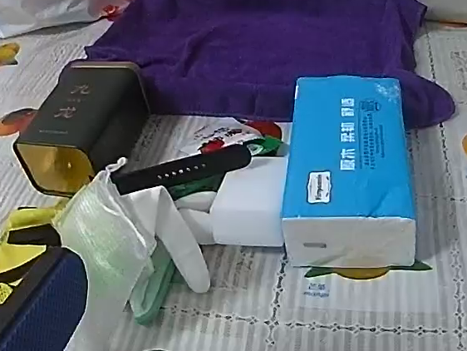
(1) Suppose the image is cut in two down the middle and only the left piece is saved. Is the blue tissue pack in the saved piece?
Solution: No.
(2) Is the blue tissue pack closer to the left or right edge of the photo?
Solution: Right.
